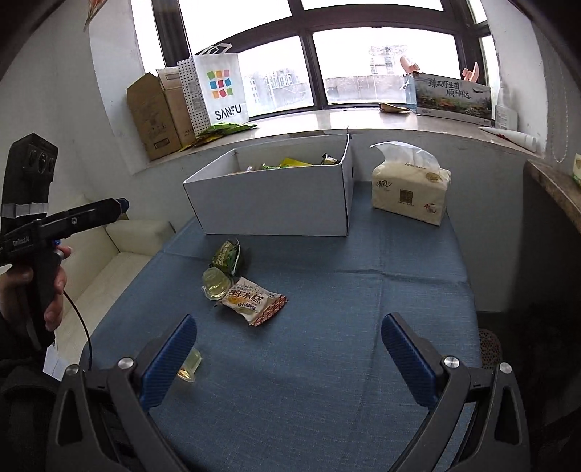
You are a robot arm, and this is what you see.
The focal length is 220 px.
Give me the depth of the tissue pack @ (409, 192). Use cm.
It's roughly 32 centimeters from the lens.
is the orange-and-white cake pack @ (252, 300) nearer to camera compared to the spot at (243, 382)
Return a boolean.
False
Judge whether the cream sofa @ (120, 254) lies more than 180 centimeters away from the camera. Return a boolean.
False
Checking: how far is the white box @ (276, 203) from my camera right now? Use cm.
Looks like 35 centimeters.
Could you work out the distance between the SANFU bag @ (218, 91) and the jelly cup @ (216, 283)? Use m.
Estimated: 0.90 meters.
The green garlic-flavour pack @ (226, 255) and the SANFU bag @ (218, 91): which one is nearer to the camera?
The green garlic-flavour pack is the nearer one.
